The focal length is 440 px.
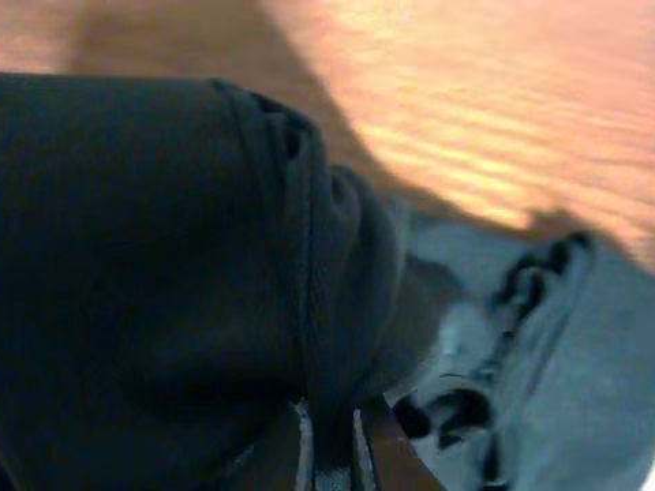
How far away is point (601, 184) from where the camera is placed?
320 millimetres

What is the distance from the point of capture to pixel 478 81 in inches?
10.81

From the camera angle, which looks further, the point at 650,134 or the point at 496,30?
the point at 650,134

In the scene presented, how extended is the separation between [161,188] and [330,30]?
5.51 inches

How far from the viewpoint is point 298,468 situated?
5.9 centimetres

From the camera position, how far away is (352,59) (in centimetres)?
24.4

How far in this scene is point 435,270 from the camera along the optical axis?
0.269 m

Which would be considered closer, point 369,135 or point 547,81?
point 369,135

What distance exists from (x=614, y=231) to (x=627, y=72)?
0.384 ft

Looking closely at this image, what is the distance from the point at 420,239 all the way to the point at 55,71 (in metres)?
0.202

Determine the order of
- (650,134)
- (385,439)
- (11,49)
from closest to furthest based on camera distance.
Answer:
(385,439), (11,49), (650,134)

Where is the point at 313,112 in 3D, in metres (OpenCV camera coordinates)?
(-0.008, -0.071, 0.238)

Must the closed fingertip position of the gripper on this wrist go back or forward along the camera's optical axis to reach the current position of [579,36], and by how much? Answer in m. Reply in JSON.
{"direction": "forward", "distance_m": 0.207}

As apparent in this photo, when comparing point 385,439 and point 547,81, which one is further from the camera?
point 547,81

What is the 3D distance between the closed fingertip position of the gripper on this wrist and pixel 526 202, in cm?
24.9

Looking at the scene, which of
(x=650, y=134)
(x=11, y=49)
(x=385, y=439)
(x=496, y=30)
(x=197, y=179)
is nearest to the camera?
(x=385, y=439)

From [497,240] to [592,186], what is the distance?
98 mm

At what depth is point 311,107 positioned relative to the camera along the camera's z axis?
237 millimetres

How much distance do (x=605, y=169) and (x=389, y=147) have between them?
18.0 centimetres

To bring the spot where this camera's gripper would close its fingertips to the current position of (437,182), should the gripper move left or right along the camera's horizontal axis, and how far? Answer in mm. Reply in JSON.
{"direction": "right", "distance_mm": 66}

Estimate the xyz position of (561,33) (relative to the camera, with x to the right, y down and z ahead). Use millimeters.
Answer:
(159, -144, 296)

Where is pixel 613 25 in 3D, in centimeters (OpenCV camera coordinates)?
(20.6, -15.9, 31.3)

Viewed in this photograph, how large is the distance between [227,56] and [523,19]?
19.5cm

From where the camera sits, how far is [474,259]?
28.0cm

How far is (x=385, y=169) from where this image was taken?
0.837 feet

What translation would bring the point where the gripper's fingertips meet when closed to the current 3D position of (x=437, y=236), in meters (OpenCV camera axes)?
(0.066, -0.039, 0.171)

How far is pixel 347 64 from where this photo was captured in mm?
243
